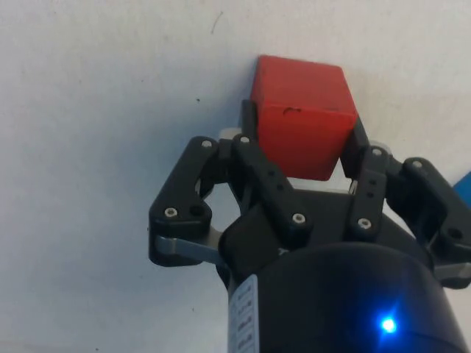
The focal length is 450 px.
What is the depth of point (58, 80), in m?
0.268
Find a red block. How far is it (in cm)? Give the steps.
Position in the image: (306, 110)
Edges: (257, 112), (353, 127)
Span in the image = √((353 − 257)² + (127 − 112)²) = 97 px
Real span ≈ 4.8 cm
Distance = focal length × real span / span in the image = 450 × 4.8 / 97 = 22.3 cm
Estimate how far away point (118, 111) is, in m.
0.284
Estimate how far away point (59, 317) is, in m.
0.449
